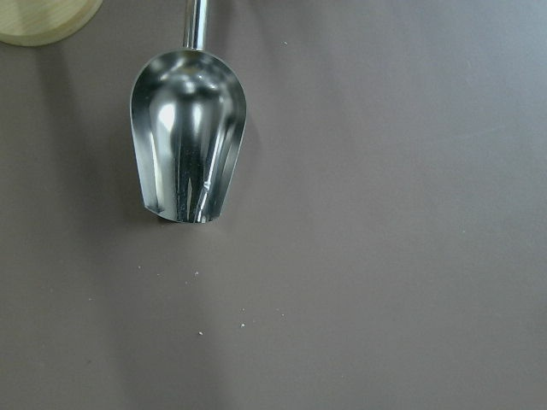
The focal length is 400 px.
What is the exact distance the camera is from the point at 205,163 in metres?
0.35

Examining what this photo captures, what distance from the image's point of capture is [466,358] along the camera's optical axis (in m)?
0.37

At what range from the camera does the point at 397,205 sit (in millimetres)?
369

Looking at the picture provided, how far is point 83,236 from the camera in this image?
367 millimetres

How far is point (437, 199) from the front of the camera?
0.37 m

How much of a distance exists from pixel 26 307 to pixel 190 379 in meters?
0.17

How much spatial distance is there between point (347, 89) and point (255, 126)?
0.306ft

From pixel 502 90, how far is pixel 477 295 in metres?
0.19

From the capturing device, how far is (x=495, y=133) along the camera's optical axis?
37.0 centimetres

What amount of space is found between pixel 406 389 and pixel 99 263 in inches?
12.14

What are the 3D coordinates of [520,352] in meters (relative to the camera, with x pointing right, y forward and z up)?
(0.231, 0.369, -0.139)

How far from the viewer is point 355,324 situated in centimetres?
36.8

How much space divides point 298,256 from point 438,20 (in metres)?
0.26

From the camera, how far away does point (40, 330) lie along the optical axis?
36.6 centimetres

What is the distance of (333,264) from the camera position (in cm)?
36.8

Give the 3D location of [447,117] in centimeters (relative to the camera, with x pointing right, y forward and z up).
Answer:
(16.2, 37.0, 8.1)

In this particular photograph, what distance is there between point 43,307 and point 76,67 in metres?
0.23

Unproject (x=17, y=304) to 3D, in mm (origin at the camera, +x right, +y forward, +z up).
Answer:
(-239, 366, -94)
